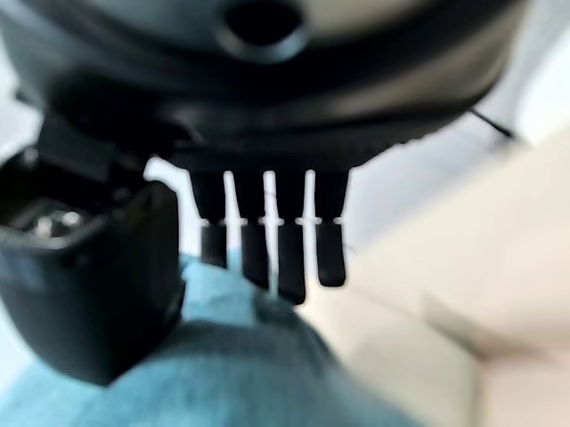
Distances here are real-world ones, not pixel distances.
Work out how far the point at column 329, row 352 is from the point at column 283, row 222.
approx. 2.4 in
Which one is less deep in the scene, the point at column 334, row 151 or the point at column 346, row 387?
the point at column 334, row 151
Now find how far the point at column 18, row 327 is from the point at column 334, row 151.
approx. 3.4 in
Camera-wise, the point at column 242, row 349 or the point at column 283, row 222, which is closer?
the point at column 242, row 349
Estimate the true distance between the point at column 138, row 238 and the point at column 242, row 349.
approx. 1.9 in
